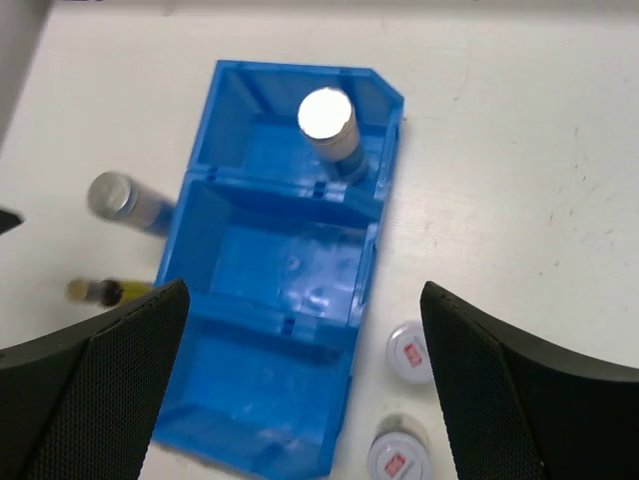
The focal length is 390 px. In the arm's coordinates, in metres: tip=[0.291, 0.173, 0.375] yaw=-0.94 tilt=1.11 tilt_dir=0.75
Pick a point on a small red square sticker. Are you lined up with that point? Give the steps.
Small red square sticker: at (411, 352)
Going straight down, the gripper lands at: (381, 317)
Gap right in the picture ≈ 0.037 m
Gap up in the picture ≈ -0.038 m
Picture right, in the arm's axes = (cos(yaw), sin(yaw)) = (cos(-0.94), sin(-0.94)) = (0.590, -0.808)
Picture up, in the arm's axes = (-sin(yaw), cos(yaw)) = (0.808, 0.590)
Move = gap right × picture right + gap up × picture up = 0.037 × (0.590, -0.808) + (-0.038) × (0.808, 0.590) = (-0.009, -0.052) m
New position = tip + move = (0.291, 0.173) + (-0.009, -0.052) = (0.282, 0.121) m
Length of the move = √((-0.009)² + (-0.052)²) = 0.053 m
Lined up (within 0.02 m)? 0.053 ≥ 0.02, so no
